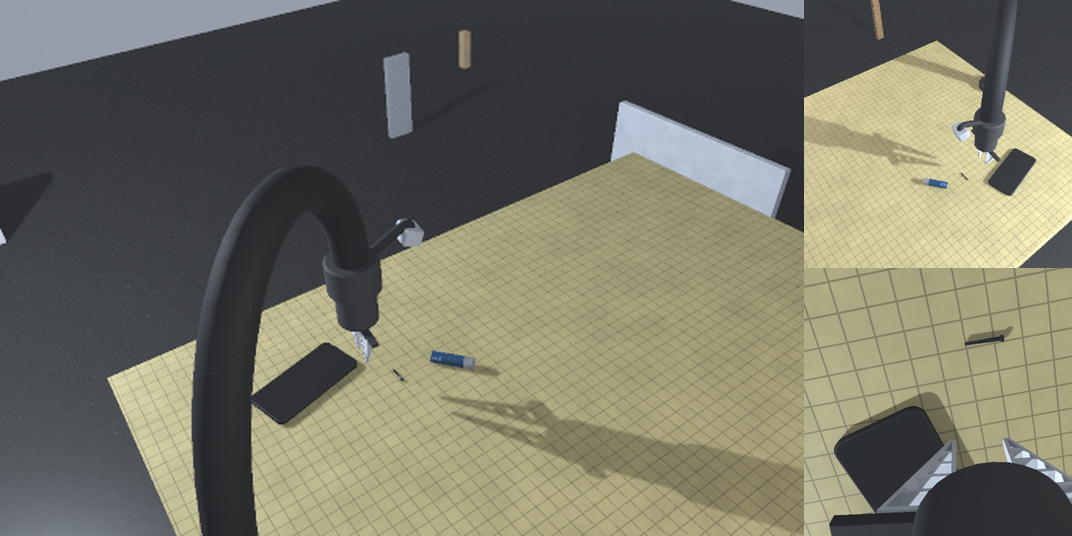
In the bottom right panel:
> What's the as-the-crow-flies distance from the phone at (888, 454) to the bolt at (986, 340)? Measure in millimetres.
It comes to 111 mm.
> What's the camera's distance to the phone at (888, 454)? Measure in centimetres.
Estimated at 24.1 cm.
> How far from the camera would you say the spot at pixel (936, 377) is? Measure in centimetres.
About 22.8 cm from the camera.
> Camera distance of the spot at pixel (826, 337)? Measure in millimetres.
About 221 mm.
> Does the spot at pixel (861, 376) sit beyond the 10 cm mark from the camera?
yes
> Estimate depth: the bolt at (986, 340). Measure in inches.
It's 8.4 in away.
